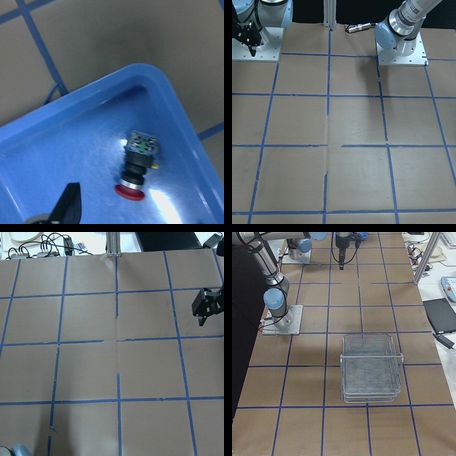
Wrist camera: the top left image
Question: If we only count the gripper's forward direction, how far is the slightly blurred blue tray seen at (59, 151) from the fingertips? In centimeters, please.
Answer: It's 12.8 centimeters.

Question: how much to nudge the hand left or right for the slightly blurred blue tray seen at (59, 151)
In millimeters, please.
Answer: Looks like 102 millimeters left.

